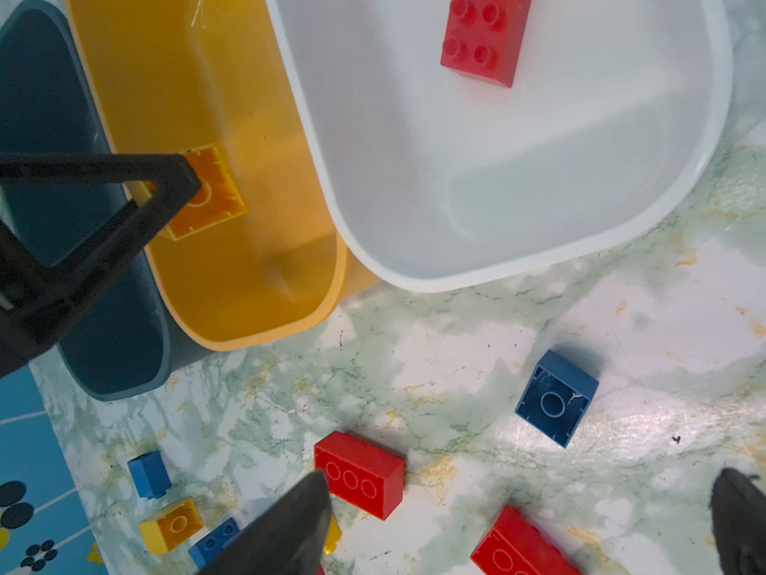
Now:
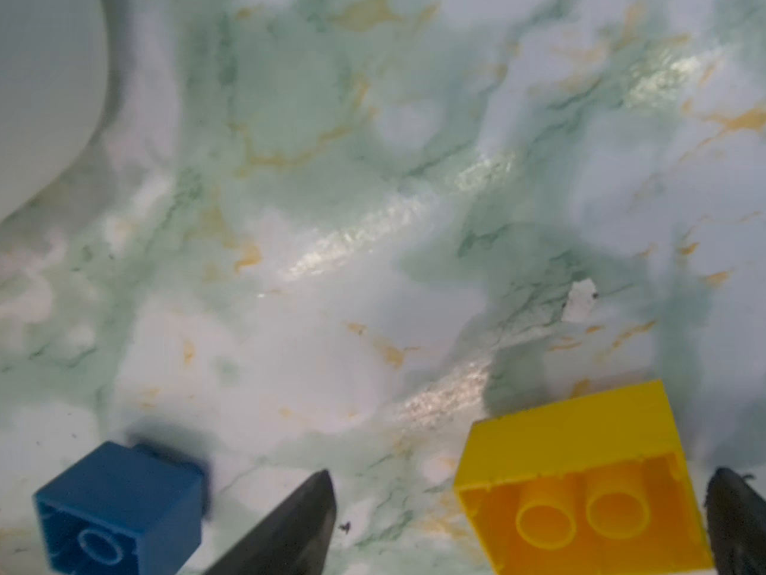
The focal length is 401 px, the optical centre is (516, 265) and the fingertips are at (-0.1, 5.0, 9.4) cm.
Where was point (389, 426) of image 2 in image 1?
[738, 374]
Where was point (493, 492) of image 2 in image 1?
out of view
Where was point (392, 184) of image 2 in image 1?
out of view
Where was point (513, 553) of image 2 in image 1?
out of view
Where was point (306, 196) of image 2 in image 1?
[740, 234]
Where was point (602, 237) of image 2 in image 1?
out of view
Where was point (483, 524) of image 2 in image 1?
out of view
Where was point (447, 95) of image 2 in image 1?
out of view
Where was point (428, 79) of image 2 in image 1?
out of view
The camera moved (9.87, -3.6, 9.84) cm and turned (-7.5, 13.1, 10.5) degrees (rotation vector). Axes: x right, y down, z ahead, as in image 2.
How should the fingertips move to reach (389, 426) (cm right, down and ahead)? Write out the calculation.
Same point in image 1: (738, 374)
Lens distortion: small
Without the rotation = (738, 374) rotated by (7.5, -13.1, -10.5) degrees = (637, 283)
Parallax in x = 637 - 389 = 248 px
Pixels from centre = 637 - 516 = 121 px
Depth = (focal length · move right - pixels from centre · move ahead) / parallax = (401 · 9.87 - 121 · 9.84) / 248 = (3957.87 - 1190.64) / 248 = 2767.23 / 248 = 11.2 cm
Right of the camera ≈ -3.6 cm
Down from the camera ≈ 4.3 cm
Offset = (right, down, depth) - fingertips = (-3.6, 4.3, 11.2) - (-0.1, 5.0, 9.4) = (-3.5, -0.7, 1.8) cm
Between the fingers? no
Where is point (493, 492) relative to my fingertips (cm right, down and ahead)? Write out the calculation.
Same point in image 1: out of view, so can't triangulate
Depth by eye ≈ 8.8 cm
Right of the camera ≈ -0.5 cm
Down from the camera ≈ 4.7 cm
Offset = (right, down, depth) - fingertips = (-0.5, 4.7, 8.8) - (-0.1, 5.0, 9.4) = (-0.4, -0.3, -0.6) cm
Between the fingers? yes
